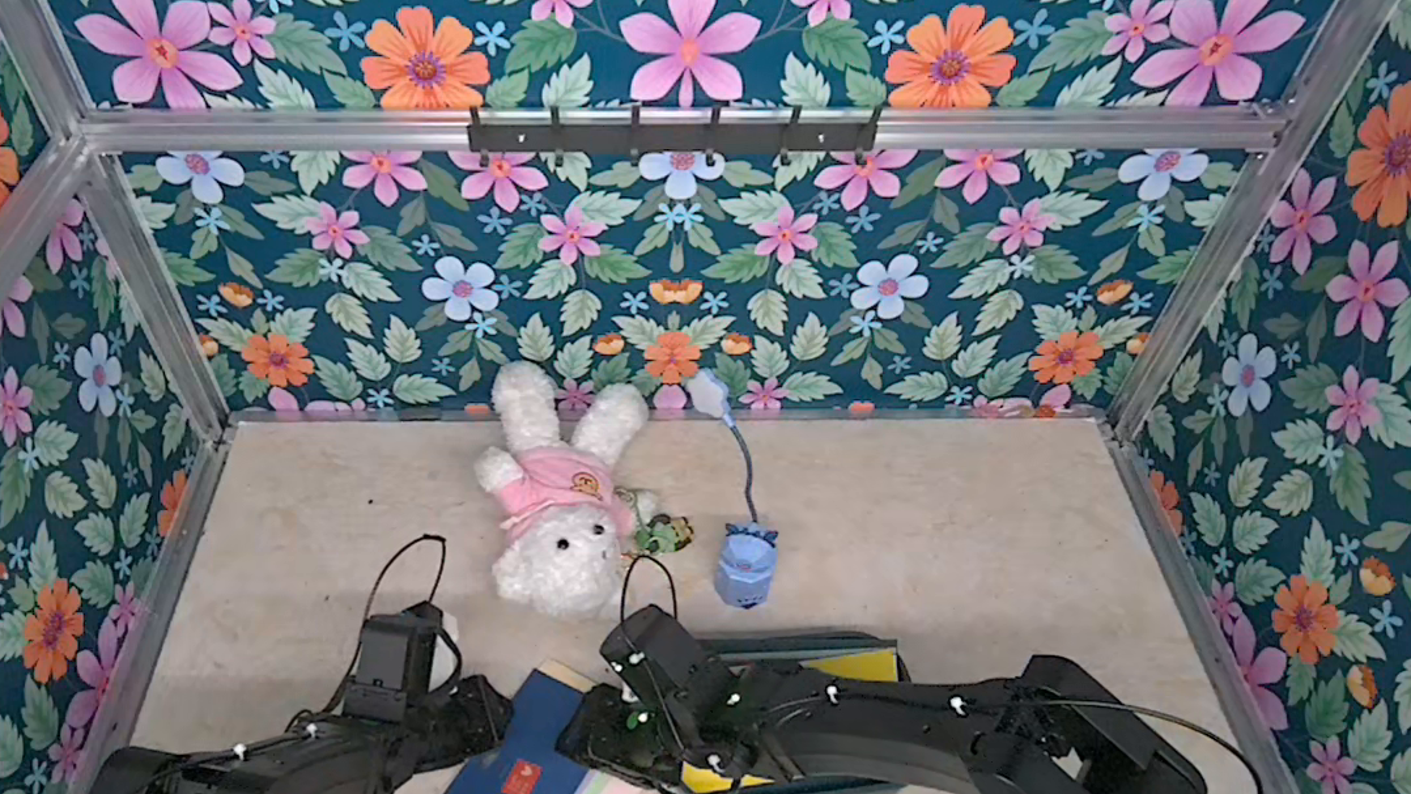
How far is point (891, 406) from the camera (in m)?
1.25
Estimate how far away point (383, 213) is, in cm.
103.8
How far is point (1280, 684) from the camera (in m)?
0.99
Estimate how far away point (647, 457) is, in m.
1.17
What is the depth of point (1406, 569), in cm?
84.0
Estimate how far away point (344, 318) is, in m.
1.15
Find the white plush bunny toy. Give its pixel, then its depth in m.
(565, 519), 0.990 m
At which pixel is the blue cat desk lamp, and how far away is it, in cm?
(747, 559), 98.6 cm
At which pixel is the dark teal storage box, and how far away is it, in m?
(791, 652), 0.922 m
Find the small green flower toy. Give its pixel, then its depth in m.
(670, 535), 1.084 m
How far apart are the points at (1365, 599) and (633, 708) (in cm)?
68.8
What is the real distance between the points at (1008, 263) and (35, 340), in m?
1.03
